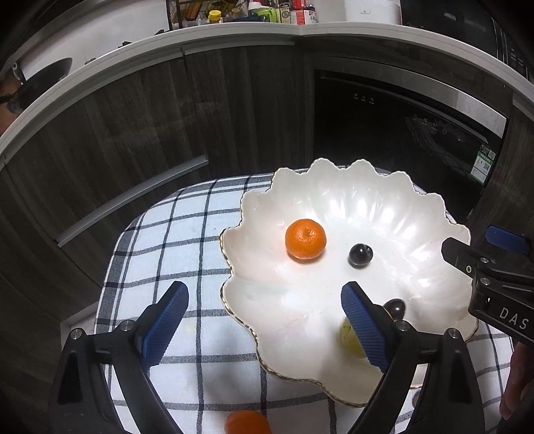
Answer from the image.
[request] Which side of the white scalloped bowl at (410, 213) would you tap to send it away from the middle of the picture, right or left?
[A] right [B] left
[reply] [B]
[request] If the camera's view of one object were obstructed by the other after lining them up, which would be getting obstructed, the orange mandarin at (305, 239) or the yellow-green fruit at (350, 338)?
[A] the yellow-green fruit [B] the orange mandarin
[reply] [B]
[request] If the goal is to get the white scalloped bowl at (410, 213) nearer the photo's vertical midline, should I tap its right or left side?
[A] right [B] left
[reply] [A]
